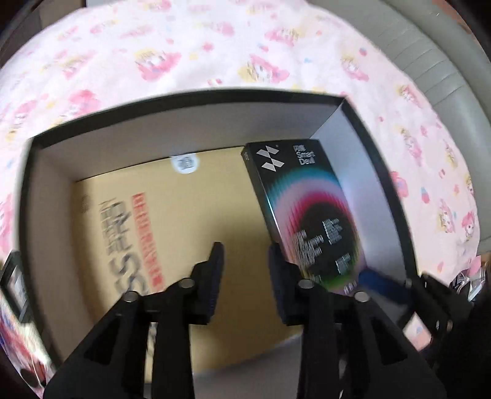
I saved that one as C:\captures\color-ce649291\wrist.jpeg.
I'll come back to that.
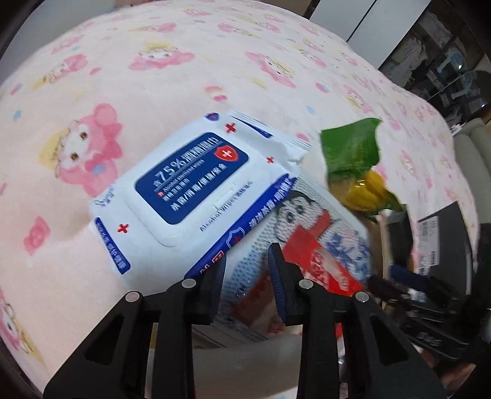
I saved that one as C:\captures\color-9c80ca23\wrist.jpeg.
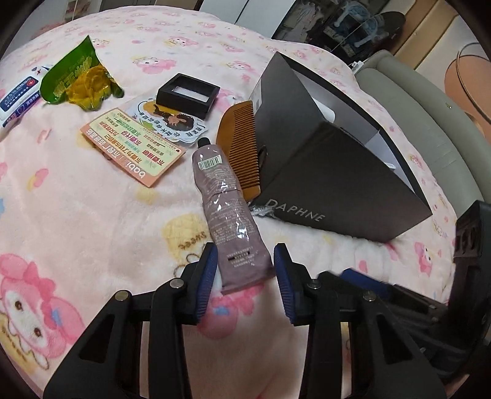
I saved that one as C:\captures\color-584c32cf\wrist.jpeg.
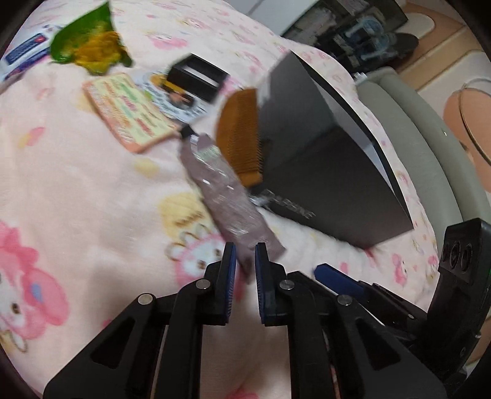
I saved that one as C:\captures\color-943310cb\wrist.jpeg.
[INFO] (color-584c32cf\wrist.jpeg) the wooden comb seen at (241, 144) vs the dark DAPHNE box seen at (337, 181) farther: wooden comb
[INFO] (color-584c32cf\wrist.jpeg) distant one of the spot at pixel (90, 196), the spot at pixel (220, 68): spot at pixel (220, 68)
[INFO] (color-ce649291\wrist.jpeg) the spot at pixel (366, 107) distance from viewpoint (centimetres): 29.8
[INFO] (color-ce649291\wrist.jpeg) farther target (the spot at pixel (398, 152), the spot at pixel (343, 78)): spot at pixel (343, 78)
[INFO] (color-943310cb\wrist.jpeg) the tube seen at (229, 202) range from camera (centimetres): 14.1
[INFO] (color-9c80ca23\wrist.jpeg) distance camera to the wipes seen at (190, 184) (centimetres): 11.9
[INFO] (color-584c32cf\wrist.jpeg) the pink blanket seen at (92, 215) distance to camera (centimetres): 10.4
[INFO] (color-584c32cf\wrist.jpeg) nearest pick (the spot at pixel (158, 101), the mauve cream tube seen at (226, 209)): mauve cream tube seen at (226, 209)
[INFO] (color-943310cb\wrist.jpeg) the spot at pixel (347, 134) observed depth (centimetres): 10.7
